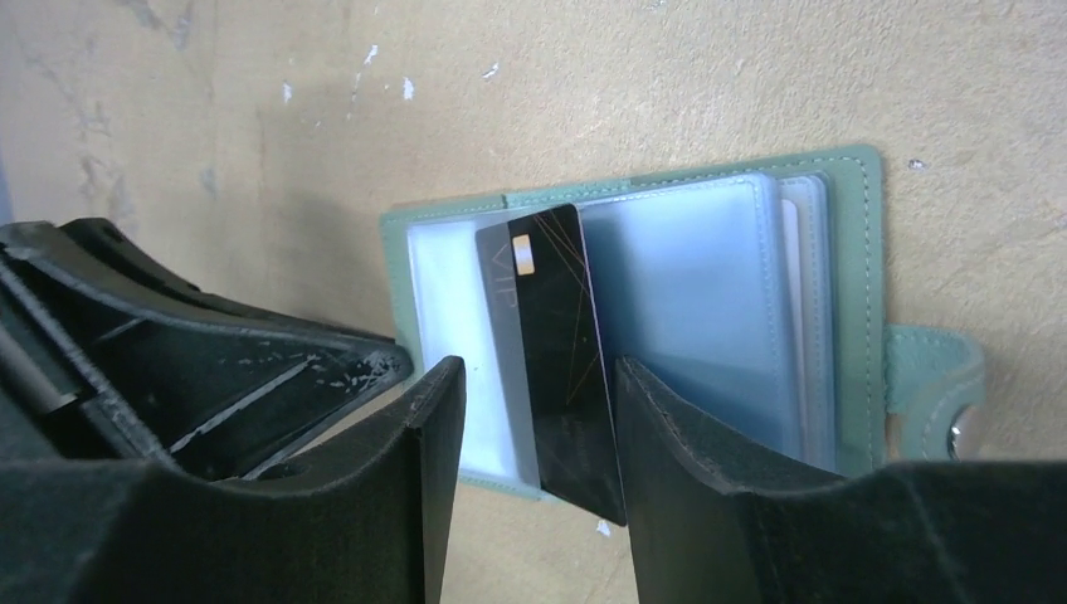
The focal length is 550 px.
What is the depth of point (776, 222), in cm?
12.1
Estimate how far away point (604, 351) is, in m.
0.152
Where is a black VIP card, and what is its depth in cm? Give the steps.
Position in the image: (558, 317)
Endpoints: (543, 212), (584, 507)
Span in pixels = sqrt((584 - 543)^2 + (507 - 212)^2) = 298 px
Real span: about 8.5 cm
Distance from the camera = focal length * real span / span in pixels = 550 * 8.5 / 298 = 15.7 cm
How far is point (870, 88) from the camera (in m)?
0.116
